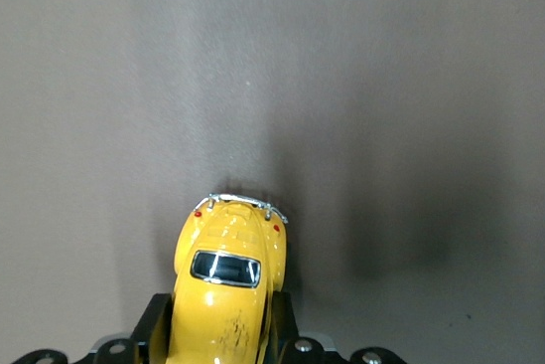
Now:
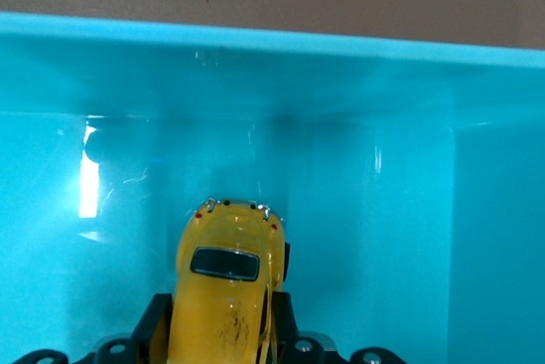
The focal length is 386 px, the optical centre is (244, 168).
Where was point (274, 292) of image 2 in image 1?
on the gripper
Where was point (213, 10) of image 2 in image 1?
[463, 339]
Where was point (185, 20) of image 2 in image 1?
[434, 351]
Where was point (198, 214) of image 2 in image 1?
moved
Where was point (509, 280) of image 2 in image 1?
out of view
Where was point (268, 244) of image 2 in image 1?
moved
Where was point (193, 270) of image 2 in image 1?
moved
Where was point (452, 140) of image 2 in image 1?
out of view
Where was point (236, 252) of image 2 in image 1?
moved
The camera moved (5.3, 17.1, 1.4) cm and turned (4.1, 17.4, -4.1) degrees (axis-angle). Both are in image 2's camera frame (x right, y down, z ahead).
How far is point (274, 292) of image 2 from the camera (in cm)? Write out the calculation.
Match in image 1: it moves with the camera, so can't triangulate
Depth by eye ≈ 15.5 cm
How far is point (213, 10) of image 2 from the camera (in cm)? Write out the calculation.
Match in image 1: (463, 339)
Lens distortion: small
Without the rotation = (463, 339) rotated by (-4.1, -17.4, 4.1) degrees = (320, 363)
Parallax in y = 363 − 10 = 353 px
Pixels from centre = 363 − 168 = 195 px
Depth = (focal length × move down − pixels from centre × move ahead) ÷ parallax = (386 × 17.1 − 195 × 1.4) ÷ 353 = (6600.6 − 273) ÷ 353 = 6327.6 ÷ 353 = 17.9 cm
